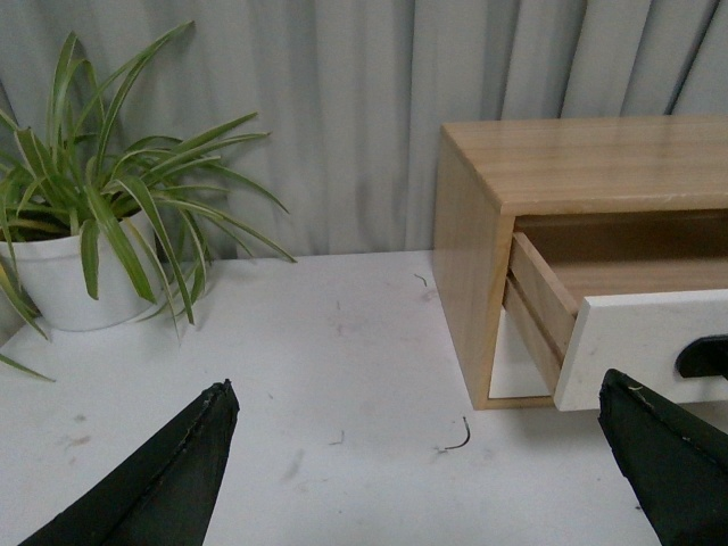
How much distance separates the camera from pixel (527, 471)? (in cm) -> Looks like 36.7 centimeters.
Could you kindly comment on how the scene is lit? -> The lighting is soft and fairly even, with no harsh glare.
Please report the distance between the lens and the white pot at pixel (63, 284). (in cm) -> About 49.4 centimeters.
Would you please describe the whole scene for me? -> A leafy green plant in a white pot stands on the left of a white, slightly marked surface, with a wooden drawer unit on the right. The unit's drawer is pulled open, showing a white front with a black handle. Pale curtains hang behind, and two dark gripper fingers reach in from the bottom corners.
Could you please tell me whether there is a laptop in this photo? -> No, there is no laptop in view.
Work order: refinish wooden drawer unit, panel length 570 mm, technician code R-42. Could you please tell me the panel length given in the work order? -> 570 mm
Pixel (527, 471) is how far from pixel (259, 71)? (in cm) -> It's about 51.3 centimeters.
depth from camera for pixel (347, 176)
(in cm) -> It's roughly 62.2 centimeters from the lens.
